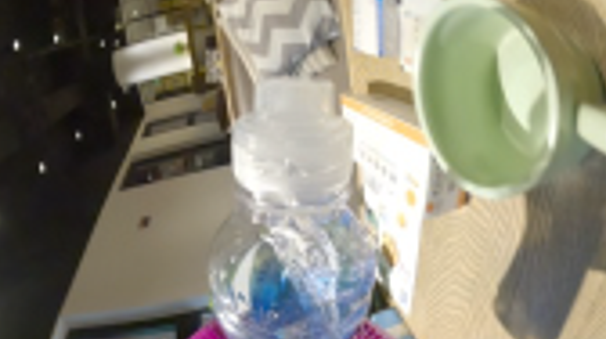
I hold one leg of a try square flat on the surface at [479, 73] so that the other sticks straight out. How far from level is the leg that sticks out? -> 10 degrees.
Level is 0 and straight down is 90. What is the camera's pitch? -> 15 degrees.
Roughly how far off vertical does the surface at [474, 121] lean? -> 11 degrees.
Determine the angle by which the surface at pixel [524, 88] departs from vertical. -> 88 degrees.
